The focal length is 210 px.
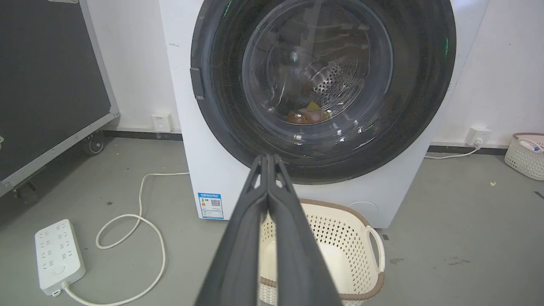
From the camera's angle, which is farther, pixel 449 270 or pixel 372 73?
pixel 449 270

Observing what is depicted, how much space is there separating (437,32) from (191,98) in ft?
1.600

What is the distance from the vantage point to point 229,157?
54.5 centimetres

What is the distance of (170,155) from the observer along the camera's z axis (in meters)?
1.045

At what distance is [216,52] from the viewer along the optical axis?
40.0 cm

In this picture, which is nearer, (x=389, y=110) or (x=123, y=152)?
(x=389, y=110)

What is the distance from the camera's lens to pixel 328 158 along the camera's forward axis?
1.596ft

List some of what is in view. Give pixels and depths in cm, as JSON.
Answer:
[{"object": "door", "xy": [323, 80], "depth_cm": 46.9}]

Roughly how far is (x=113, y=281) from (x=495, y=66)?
5.436ft

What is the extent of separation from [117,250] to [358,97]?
2.615 feet

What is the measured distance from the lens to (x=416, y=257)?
1.995 feet

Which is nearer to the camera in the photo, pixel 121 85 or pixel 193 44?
pixel 193 44

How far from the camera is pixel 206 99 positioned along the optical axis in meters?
0.437

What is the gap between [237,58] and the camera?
0.424m

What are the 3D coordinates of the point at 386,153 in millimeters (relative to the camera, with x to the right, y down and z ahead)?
(257, 13, 460)

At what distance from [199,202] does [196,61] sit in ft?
1.354

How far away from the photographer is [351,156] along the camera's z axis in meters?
0.477

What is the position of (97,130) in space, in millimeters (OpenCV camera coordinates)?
(-883, -89, 1031)
